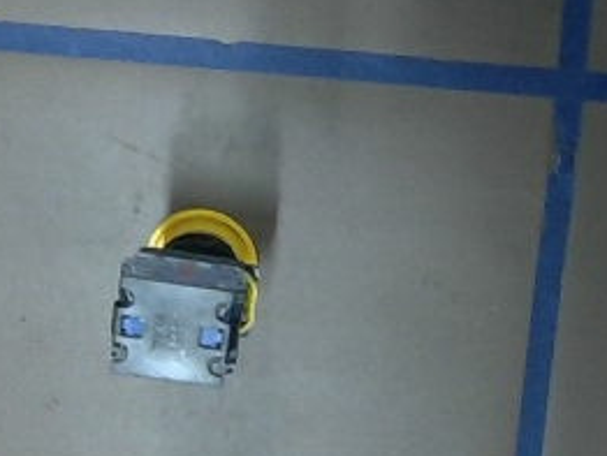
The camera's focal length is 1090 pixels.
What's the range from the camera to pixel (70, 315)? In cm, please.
about 39.1 cm
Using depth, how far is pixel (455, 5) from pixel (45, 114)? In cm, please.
about 14.4 cm
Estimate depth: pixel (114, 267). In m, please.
about 0.387 m
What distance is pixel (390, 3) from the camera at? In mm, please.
about 361 mm
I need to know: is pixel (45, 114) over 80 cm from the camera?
no
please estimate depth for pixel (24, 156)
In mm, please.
about 377 mm
